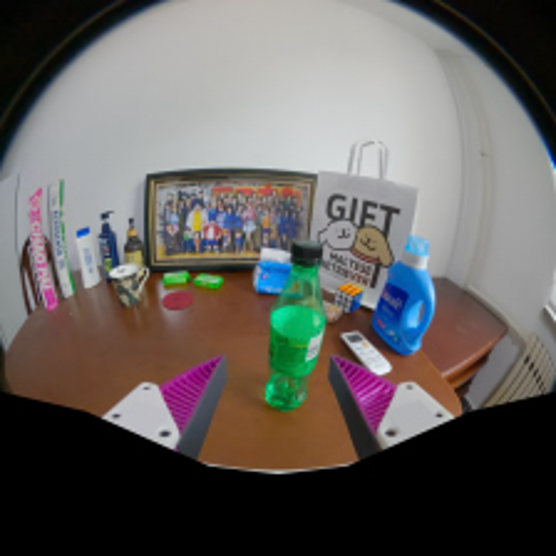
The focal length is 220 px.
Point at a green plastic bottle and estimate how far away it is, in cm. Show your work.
Position in the image: (299, 316)
Edges: (270, 324), (322, 328)
Apparent span = sqrt((322 - 270)^2 + (328 - 324)^2) = 52 px
Actual span: about 5.5 cm
Depth = focal length * actual span / apparent span = 220 * 5.5 / 52 = 23.3 cm
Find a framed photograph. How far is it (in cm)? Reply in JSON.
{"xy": [194, 219], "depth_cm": 68.0}
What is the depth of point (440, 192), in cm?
86.6
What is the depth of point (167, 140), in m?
0.59
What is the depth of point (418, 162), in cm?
78.5
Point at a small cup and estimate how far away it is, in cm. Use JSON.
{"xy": [127, 281], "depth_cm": 46.0}
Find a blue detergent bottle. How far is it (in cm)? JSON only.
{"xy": [403, 311], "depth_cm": 39.4}
